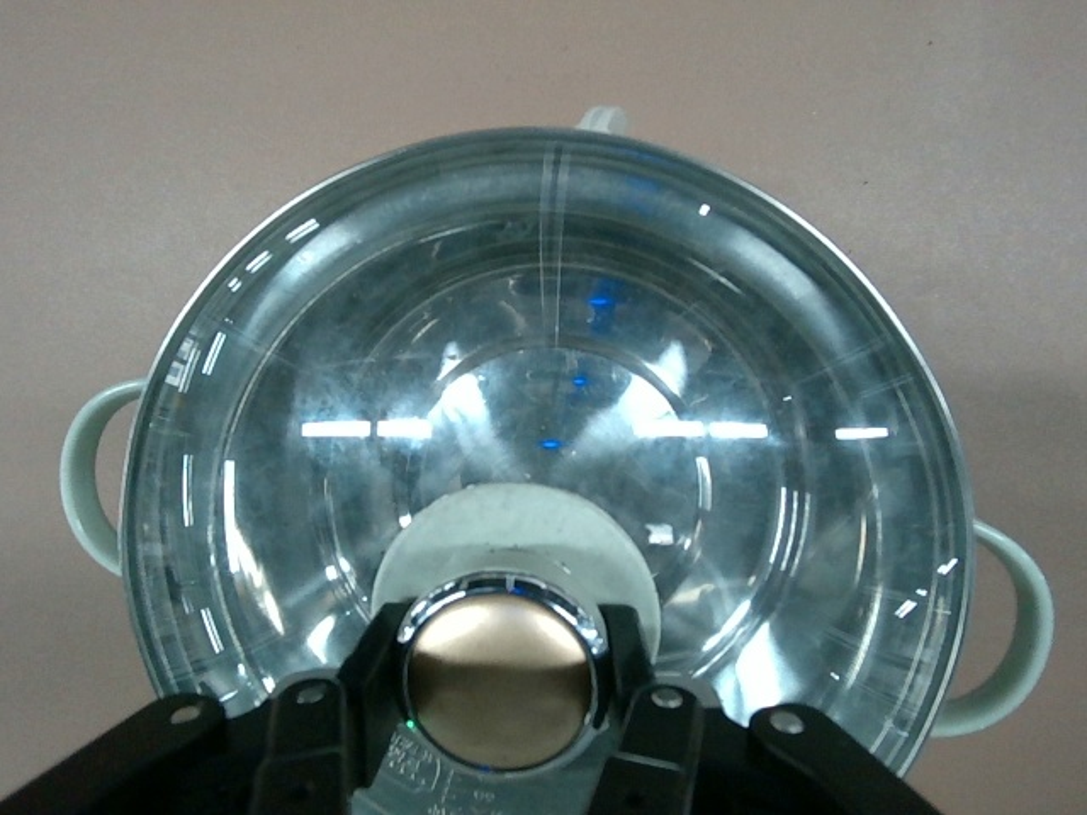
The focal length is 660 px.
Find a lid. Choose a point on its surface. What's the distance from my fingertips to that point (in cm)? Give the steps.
Where the fingertips would meet: pixel (507, 663), depth ≈ 16.4 cm
Lid: pixel (580, 313), depth ≈ 20.1 cm
Ahead = object depth − fingertip depth = 20.1 − 16.4 = 3.7 cm
Right of the fingertips ≈ 2.0 cm
Down from the fingertips ≈ -9.3 cm
Distance = √(ahead² + right² + down²) = √(3.7² + 2.0² + (-9.3)²) = 10.2 cm
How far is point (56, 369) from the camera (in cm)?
33.7
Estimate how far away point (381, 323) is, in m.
0.203
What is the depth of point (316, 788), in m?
0.085
